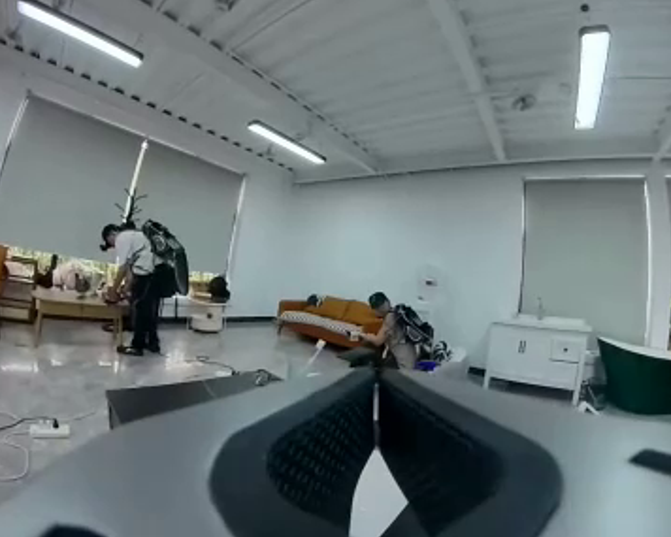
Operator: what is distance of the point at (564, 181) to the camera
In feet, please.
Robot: roughly 9.0 ft
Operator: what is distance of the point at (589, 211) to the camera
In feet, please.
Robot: roughly 8.4 ft
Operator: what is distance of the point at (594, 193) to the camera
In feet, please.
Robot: roughly 8.3 ft
